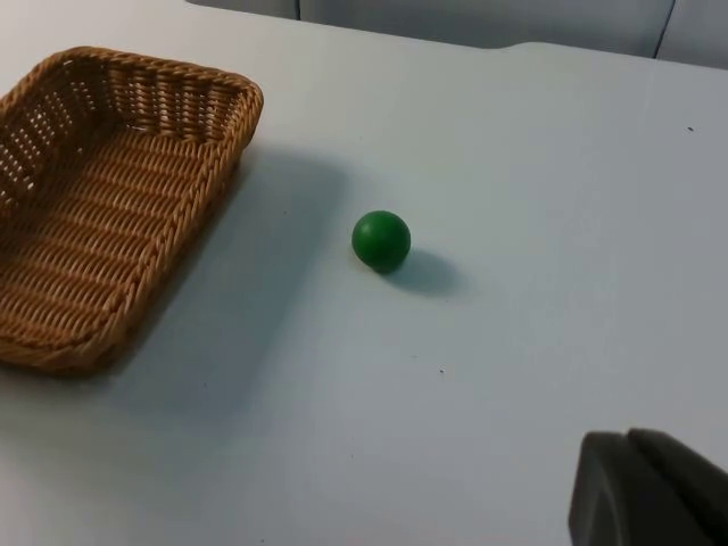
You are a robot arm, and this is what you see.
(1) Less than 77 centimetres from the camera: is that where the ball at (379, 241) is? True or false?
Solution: True
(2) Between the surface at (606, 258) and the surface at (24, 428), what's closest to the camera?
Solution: The surface at (24, 428)
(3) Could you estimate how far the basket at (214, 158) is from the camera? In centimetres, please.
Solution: Approximately 51.5 centimetres
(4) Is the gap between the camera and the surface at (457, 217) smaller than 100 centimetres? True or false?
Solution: True
